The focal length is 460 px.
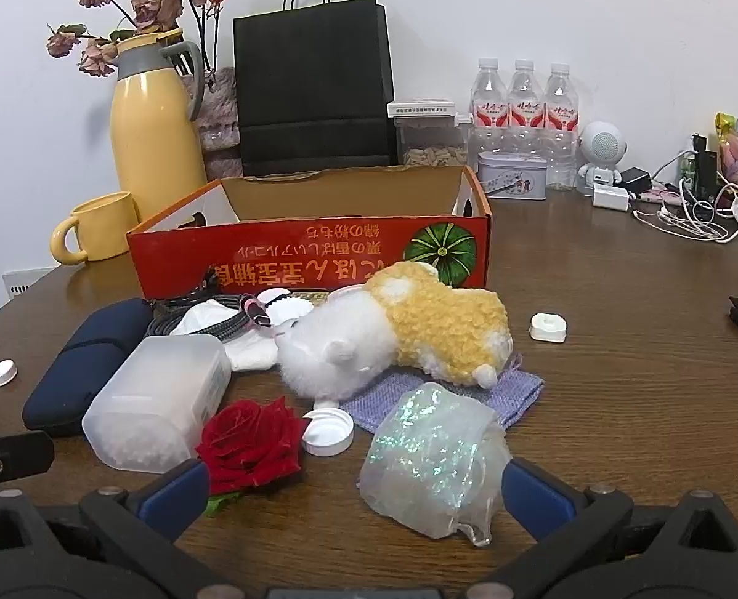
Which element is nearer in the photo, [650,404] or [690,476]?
[690,476]

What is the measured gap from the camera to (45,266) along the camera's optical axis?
1.09 metres

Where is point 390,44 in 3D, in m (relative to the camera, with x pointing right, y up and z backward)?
(0.041, 0.458, -0.733)

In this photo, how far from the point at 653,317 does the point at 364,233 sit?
0.26 meters

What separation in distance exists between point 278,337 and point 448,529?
15.4cm

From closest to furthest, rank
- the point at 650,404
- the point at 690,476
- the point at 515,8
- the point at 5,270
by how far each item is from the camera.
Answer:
the point at 690,476 → the point at 650,404 → the point at 515,8 → the point at 5,270

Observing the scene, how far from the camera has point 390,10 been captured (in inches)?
27.70

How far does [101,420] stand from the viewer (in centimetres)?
20.9

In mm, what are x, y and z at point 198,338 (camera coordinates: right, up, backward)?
(-106, -23, -273)

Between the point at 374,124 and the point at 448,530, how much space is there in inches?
25.37

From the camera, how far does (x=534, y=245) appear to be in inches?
19.58

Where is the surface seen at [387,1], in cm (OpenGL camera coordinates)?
(3.6, 53.4, -69.5)

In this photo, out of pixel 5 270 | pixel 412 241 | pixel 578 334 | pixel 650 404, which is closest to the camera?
pixel 650 404

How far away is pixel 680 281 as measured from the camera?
0.41 m

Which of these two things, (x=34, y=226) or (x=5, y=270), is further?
(x=5, y=270)

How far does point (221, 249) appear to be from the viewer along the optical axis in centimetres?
38.9

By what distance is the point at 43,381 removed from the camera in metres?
0.27

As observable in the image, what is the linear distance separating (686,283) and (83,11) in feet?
4.04

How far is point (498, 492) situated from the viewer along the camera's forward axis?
0.507ft

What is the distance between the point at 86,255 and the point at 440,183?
1.625 ft

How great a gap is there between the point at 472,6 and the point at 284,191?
0.48 metres

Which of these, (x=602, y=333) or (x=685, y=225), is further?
(x=685, y=225)

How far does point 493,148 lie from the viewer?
734mm
